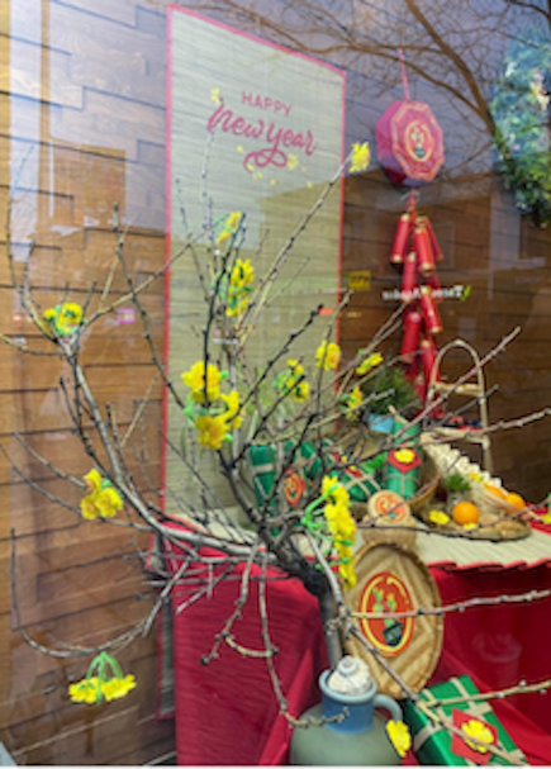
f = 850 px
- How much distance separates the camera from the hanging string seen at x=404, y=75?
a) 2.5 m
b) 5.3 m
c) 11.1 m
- a
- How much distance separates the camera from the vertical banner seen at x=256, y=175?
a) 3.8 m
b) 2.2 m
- b
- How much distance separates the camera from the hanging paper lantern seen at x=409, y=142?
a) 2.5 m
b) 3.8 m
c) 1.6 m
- a
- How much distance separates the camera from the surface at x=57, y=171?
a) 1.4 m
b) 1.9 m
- b
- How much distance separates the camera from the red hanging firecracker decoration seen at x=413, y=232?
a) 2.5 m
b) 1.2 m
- a
